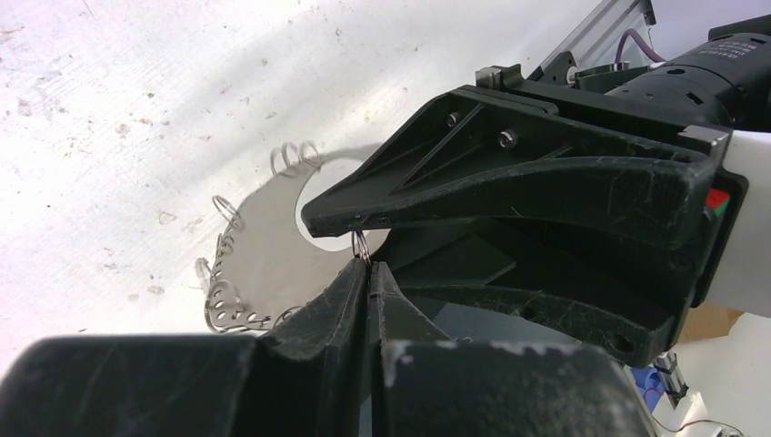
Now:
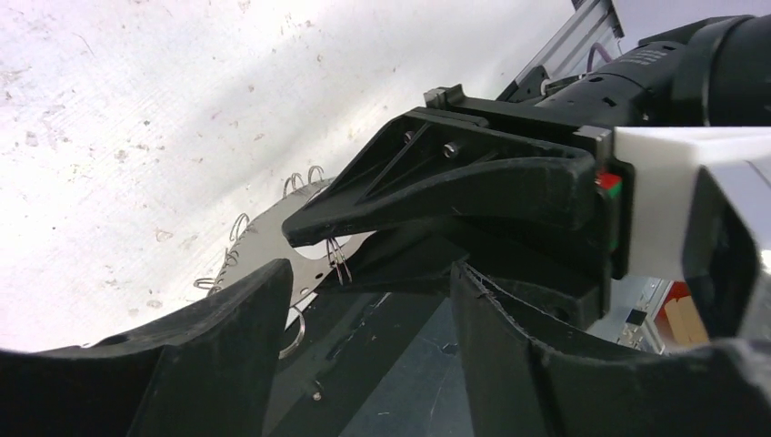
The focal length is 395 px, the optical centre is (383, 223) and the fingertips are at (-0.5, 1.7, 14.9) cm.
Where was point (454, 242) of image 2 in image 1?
[497, 248]
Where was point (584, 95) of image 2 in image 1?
[663, 88]
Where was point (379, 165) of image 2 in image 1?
[416, 149]
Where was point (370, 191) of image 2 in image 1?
[409, 180]
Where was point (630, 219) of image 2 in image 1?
[725, 243]
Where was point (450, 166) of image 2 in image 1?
[507, 157]
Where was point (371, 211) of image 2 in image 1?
[413, 204]
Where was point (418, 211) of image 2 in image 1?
[469, 209]
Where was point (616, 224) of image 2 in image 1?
[711, 247]
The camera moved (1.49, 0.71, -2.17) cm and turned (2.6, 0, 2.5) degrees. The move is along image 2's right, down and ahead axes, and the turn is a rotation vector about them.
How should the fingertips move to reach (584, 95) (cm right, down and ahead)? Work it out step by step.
In image 1: (663, 88)
Lens distortion: small
Corrected for the turn = (663, 88) rotated by (-2.6, 0, -2.5) degrees = (653, 96)
Shift in x = 653 − 584 = 69 px
Pixels from centre = 653 − 383 = 270 px
Depth = (focal length × move right − pixels from centre × move ahead) ÷ shift = (395 × 1.49 − 270 × (-2.17)) ÷ 69 = (588.55 − (-585.9)) ÷ 69 = 1174.45 ÷ 69 = 17.0 cm
Right of the camera = (x − centre x) × depth ÷ focal length = (584 − 383) × 17.0 ÷ 395 = 8.7 cm
Down from the camera = (y − centre y) × depth ÷ focal length = (95 − 223) × 17.0 ÷ 395 = -5.5 cm
From the fingertips = (right, down, depth) − fingertips = (8.7, -5.5, 17.0) − (-0.5, 1.7, 14.9) = (9.2, -7.2, 2.1) cm
Between the fingers? no
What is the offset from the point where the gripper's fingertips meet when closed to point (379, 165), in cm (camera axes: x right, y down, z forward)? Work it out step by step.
In image 1: (416, 149)
Lens distortion: small
Corrected for the turn = (416, 149) rotated by (-2.6, 0, -2.5) degrees = (413, 166)
Shift in x = 413 − 379 = 34 px
Pixels from centre = 413 − 383 = 30 px
Depth = (focal length × move right − pixels from centre × move ahead) ÷ shift = (395 × 1.49 − 30 × (-2.17)) ÷ 34 = (588.55 − (-65.1)) ÷ 34 = 653.65 ÷ 34 = 19.2 cm
Right of the camera = (x − centre x) × depth ÷ focal length = (379 − 383) × 19.2 ÷ 395 = -0.2 cm
Down from the camera = (y − centre y) × depth ÷ focal length = (165 − 223) × 19.2 ÷ 395 = -2.8 cm
From the fingertips = (right, down, depth) − fingertips = (-0.2, -2.8, 19.2) − (-0.5, 1.7, 14.9) = (0.3, -4.5, 4.3) cm
Between the fingers? no
